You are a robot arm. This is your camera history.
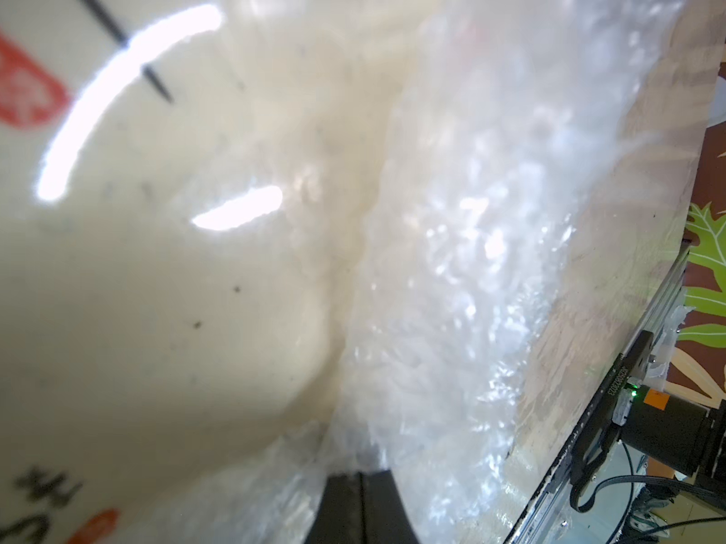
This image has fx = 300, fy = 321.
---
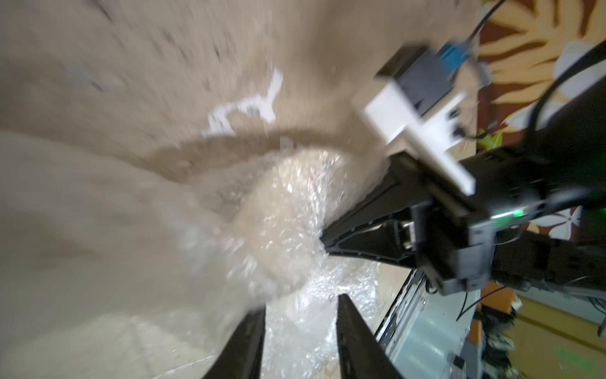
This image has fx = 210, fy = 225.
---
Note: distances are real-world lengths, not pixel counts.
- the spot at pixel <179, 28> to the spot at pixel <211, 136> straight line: 0.051 m.
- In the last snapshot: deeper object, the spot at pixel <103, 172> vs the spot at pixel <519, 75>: The spot at pixel <519, 75>.
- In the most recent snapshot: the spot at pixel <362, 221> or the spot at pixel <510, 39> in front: The spot at pixel <362, 221>.
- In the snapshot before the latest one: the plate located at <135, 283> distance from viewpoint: 0.056 m.
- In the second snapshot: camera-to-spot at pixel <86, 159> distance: 0.091 m.
